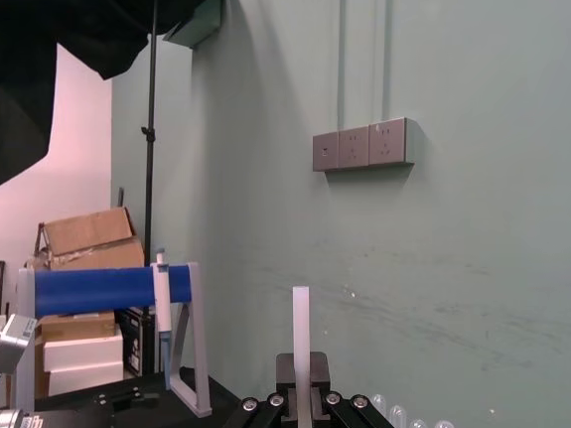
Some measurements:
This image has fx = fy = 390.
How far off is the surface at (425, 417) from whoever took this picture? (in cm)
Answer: 74.2 centimeters
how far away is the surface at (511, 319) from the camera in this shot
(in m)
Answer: 0.629 meters
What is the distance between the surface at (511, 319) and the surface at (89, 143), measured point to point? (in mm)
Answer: 2423 millimeters
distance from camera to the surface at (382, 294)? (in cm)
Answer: 82.5 centimeters
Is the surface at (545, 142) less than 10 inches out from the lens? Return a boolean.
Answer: false
